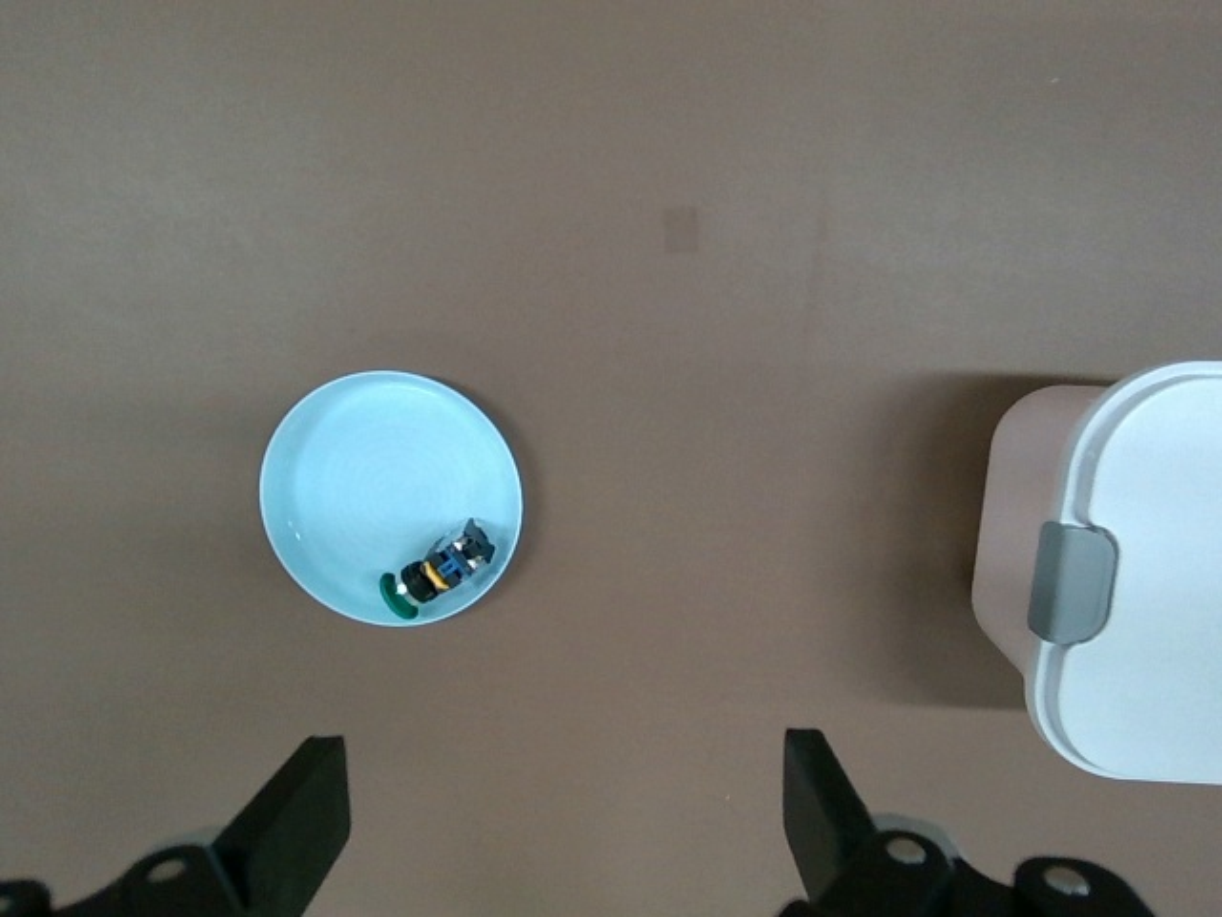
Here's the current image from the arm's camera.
(1) If the small green-capped switch at (442, 570) stays put, which way does the container at (1146, 575) go to reach it, right or left?
Solution: Left.
(2) Is the measured width of the blue plate at (354, 469) above 460 millimeters? Reply YES or NO.
Solution: NO.
(3) Which is it in the photo: is the blue plate at (354, 469) to the left or to the right of the container at (1146, 575)?
Solution: Left.
